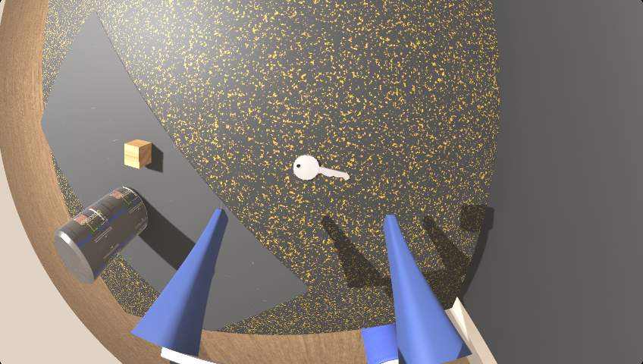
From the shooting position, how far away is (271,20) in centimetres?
17.3

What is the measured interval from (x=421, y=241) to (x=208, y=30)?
341 millimetres

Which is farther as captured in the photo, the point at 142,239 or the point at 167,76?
the point at 142,239

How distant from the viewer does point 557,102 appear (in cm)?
13.9

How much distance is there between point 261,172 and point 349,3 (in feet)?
0.62

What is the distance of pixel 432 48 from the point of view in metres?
0.19

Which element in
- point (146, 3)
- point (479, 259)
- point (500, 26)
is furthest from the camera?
point (479, 259)

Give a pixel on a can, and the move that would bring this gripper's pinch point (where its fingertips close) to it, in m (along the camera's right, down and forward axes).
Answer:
[100,233], offset (-0.208, 0.029, 0.008)

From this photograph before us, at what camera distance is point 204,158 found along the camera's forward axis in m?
0.22

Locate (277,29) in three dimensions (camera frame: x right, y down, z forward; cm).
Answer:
(-4.0, -14.0, 17.7)

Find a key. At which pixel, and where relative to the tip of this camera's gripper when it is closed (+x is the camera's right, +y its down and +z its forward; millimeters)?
(314,168), offset (4, -35, 83)

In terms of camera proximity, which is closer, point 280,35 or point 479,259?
point 280,35

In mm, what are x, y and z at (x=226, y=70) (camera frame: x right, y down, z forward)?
(-90, -106, 187)

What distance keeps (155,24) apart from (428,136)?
32.1cm

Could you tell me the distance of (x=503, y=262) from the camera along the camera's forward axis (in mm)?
245

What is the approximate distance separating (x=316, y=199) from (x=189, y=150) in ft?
0.47

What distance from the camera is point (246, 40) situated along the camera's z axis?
0.585 feet

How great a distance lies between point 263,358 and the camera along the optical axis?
1.91 meters

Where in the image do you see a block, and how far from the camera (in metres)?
(137, 153), 0.184 metres

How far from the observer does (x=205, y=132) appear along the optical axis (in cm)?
20.7
